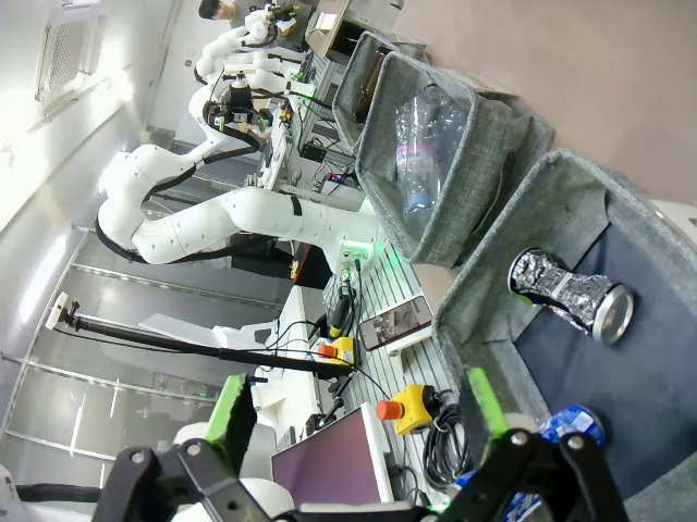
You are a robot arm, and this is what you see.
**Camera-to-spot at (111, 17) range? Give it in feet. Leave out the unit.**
7.7

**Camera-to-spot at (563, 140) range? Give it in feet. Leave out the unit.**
1.2

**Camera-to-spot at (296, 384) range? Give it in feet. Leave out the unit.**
3.6

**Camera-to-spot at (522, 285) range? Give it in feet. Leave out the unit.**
1.1

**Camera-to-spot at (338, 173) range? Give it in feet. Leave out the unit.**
9.6

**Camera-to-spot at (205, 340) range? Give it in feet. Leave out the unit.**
4.5

